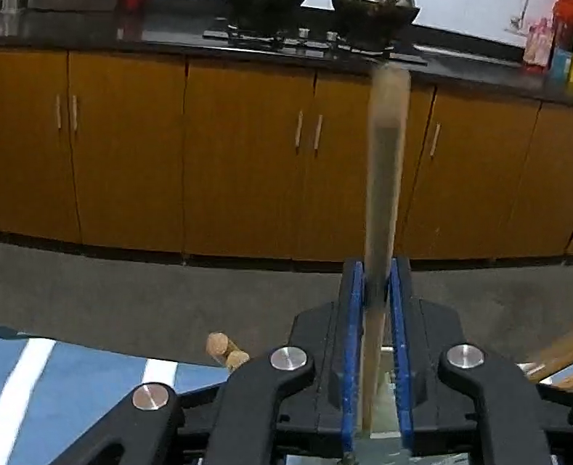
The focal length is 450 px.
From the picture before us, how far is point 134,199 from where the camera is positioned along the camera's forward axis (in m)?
1.41

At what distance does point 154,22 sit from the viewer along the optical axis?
1.41 meters

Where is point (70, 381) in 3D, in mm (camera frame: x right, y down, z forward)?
(-209, 146, 374)

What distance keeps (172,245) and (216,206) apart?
226 mm

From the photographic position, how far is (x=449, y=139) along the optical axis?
1.37 metres

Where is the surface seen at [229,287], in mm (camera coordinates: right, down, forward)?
(-197, 188, 1508)

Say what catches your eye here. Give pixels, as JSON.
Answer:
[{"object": "blurred wooden chopstick", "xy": [383, 165]}]

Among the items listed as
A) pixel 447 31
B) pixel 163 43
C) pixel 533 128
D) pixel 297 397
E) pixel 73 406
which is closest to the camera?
pixel 297 397

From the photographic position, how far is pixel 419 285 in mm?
1600

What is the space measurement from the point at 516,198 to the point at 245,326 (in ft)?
3.52

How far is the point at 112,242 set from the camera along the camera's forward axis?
1.50 metres

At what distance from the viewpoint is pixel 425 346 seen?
0.276ft

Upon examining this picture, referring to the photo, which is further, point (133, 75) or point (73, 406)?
point (133, 75)

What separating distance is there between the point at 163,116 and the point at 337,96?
1.715ft

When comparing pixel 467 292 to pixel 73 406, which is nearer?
pixel 73 406

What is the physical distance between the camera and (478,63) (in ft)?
5.10

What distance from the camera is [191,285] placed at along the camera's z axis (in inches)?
58.87

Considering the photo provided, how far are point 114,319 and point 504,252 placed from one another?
145.7cm
